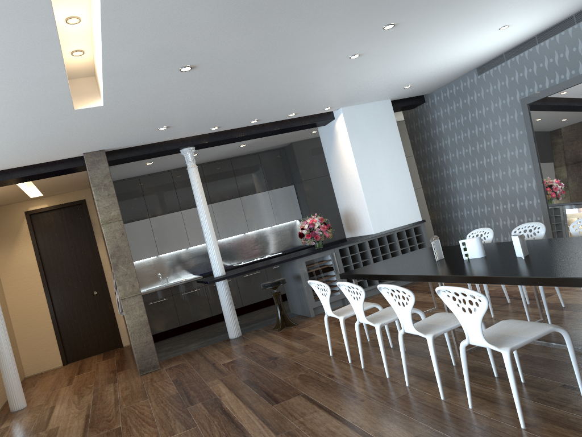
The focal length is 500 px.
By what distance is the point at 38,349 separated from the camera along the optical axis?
878 cm

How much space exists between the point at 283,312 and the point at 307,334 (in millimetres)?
835

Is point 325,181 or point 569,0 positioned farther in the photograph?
point 325,181

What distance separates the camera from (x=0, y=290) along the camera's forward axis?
8476 mm

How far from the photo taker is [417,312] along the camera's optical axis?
4292 mm

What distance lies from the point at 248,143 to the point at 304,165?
1559mm

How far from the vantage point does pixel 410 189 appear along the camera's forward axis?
27.1 feet

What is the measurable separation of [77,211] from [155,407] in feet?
17.7

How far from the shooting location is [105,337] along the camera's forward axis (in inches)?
364

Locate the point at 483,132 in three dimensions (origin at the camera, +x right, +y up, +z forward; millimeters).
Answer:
(2971, 1330, 7785)

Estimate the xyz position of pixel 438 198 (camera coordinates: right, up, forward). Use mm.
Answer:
(2682, 357, 9164)

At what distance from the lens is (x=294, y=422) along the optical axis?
3.73m

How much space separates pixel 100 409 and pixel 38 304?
418 cm

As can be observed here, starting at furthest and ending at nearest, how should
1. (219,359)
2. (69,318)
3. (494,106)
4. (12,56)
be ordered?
(69,318)
(494,106)
(219,359)
(12,56)

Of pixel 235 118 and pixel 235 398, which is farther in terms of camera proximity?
pixel 235 118

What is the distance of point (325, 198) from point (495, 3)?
5.71 meters

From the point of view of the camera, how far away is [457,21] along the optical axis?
5140mm

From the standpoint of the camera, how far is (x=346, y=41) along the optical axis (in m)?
4.87

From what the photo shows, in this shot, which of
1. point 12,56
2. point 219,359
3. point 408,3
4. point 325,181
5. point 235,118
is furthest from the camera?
point 325,181

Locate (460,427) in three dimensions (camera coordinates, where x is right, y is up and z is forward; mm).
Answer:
(1010, -1244, 3001)

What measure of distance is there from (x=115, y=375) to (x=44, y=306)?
9.01 ft

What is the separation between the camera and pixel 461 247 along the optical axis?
14.6ft

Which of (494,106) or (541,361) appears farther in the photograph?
(494,106)
